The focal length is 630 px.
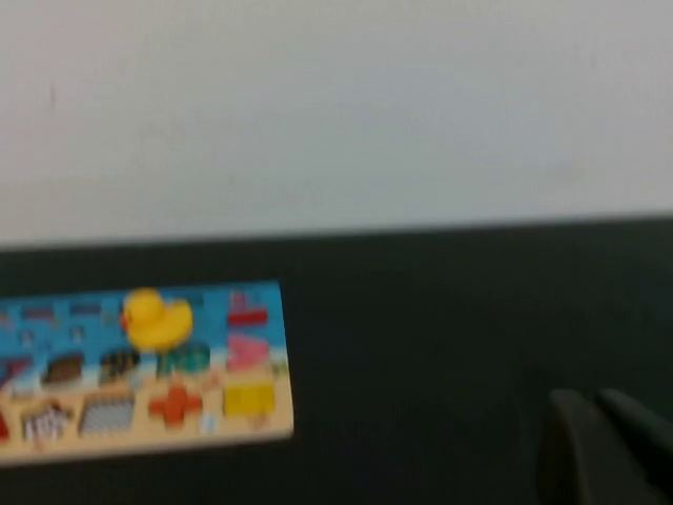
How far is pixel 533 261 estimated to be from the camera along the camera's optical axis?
0.532m

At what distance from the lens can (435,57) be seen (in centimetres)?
51.0

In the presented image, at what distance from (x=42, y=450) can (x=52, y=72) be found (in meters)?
0.288

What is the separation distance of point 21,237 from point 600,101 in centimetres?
51.2

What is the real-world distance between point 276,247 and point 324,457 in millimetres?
225

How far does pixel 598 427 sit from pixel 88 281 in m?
0.466

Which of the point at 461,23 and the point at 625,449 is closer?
the point at 625,449

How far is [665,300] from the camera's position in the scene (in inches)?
19.28

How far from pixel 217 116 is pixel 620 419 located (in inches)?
18.26

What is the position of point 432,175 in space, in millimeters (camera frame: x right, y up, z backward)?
(93, 75, -565)

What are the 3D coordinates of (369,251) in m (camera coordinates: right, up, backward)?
(0.035, 0.007, -0.541)

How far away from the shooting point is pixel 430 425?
1.249 ft

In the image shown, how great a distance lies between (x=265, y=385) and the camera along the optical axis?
402 millimetres

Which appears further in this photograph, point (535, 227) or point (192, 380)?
point (535, 227)

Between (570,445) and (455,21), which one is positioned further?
(455,21)

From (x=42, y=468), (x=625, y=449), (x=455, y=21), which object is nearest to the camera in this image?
(x=625, y=449)

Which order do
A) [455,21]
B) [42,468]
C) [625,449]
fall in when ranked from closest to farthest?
[625,449] → [42,468] → [455,21]

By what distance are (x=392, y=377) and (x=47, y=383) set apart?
0.717 ft

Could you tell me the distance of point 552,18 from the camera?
1.648 ft

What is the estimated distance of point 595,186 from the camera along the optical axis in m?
0.587

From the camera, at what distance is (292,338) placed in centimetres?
44.4

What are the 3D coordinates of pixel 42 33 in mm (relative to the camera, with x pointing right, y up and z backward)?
(-211, 168, -475)

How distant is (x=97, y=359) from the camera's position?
16.60 inches
